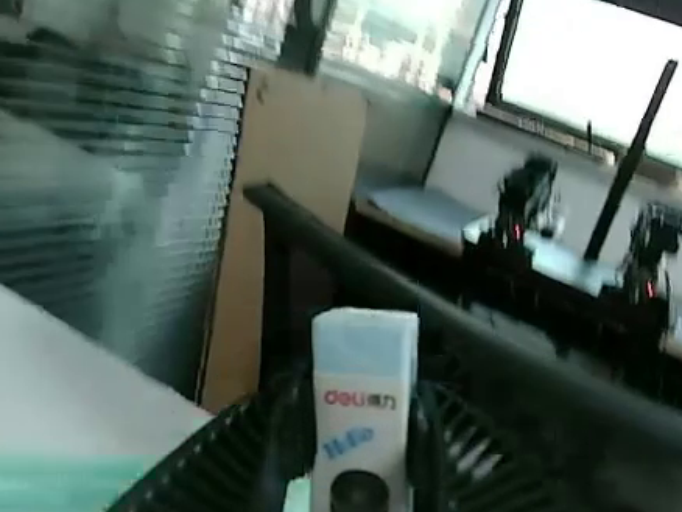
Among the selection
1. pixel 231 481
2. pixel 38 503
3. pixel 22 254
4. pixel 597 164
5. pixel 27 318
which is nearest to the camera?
pixel 231 481

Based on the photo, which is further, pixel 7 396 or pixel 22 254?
pixel 22 254

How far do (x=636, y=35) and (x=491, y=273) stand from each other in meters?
0.991

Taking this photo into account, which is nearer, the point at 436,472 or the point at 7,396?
the point at 436,472

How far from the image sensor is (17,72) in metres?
0.826

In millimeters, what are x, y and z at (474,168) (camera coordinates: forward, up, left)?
(2121, 265, -405)

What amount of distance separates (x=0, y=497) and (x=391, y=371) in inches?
15.66

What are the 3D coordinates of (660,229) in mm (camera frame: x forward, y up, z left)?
(1276, 49, -593)

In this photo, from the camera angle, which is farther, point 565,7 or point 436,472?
point 565,7

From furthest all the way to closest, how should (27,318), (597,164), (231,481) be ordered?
(597,164) > (27,318) > (231,481)

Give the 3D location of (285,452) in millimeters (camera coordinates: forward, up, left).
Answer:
(117, -33, 9)

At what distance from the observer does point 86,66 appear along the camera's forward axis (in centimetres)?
90.1

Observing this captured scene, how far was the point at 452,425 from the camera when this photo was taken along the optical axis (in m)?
0.115

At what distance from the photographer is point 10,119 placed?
84.2 cm

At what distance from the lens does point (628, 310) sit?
4.215ft

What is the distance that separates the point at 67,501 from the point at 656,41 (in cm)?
198.6

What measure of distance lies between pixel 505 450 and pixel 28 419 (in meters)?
0.486

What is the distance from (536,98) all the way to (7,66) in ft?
5.250

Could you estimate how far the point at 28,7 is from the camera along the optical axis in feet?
2.636

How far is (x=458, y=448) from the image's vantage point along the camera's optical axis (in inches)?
4.28

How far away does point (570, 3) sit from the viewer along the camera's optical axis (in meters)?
2.021

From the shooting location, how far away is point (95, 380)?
0.586 metres

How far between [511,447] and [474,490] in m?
0.014
